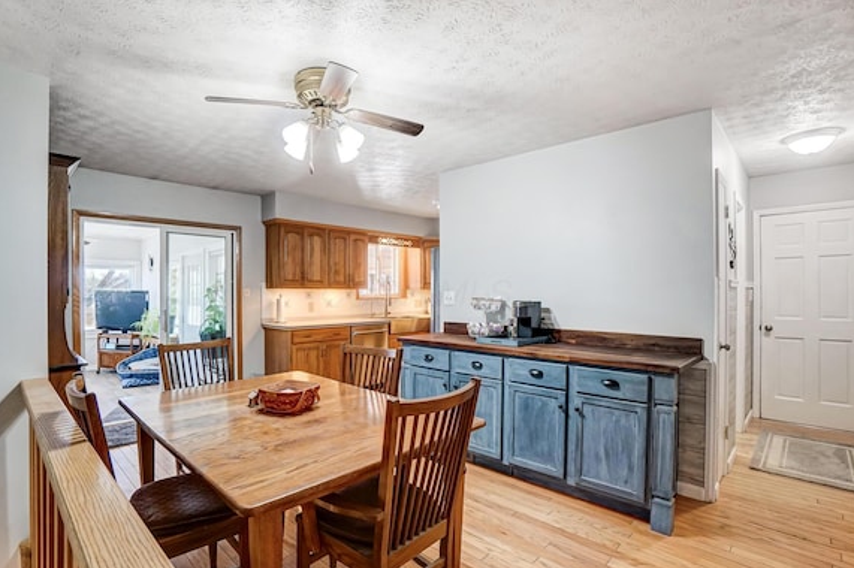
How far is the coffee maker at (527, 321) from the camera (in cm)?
332.8
